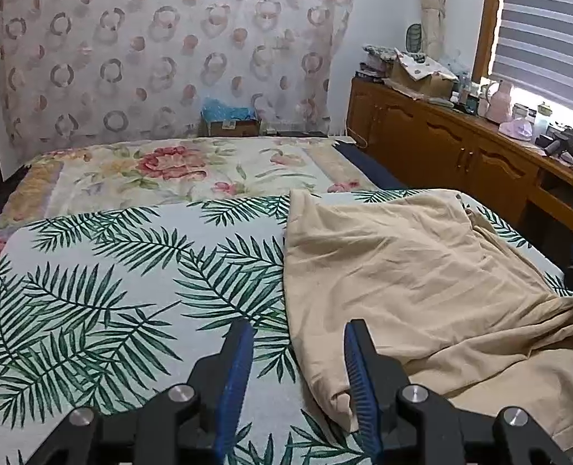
Q: Estimate how far from the lens the spot at pixel column 216, row 448 is. I need it in cm.
A: about 6.4 cm
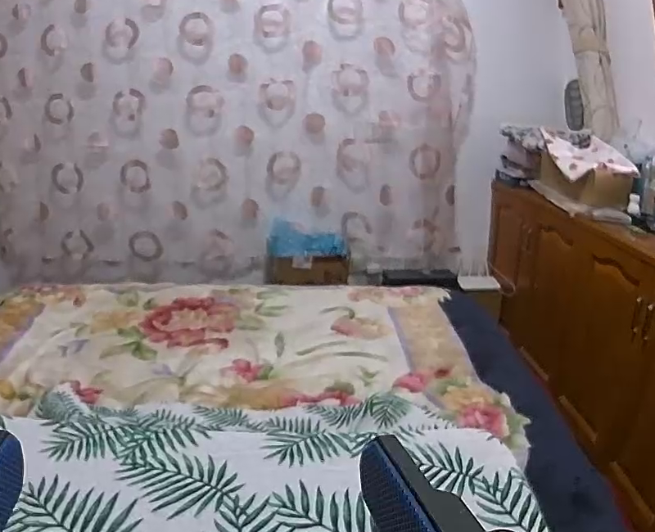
Q: Estimate how far from the lens the spot at pixel column 201, row 336 is. I need it in cm.
A: about 122.5 cm
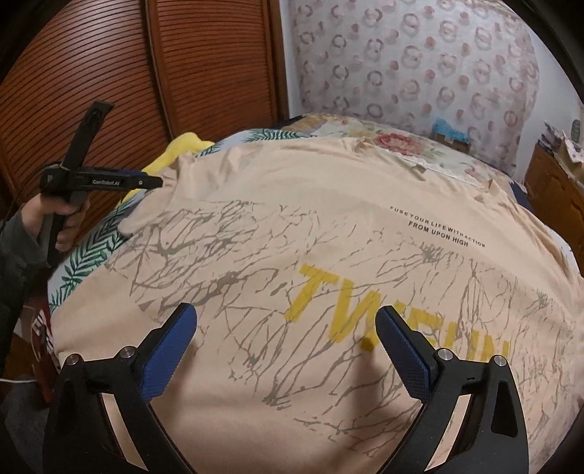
Q: Estimate how far from the lens the spot at pixel column 342, row 382 is. I need it in cm.
A: about 10.6 cm
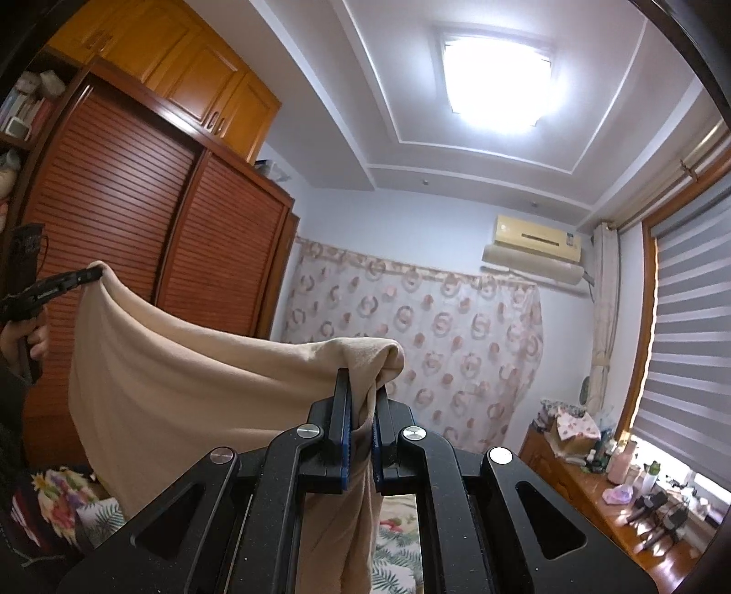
Q: Estimate how far from the lens the spot at pixel column 487, row 134 is. I need it in cm.
A: about 139.2 cm
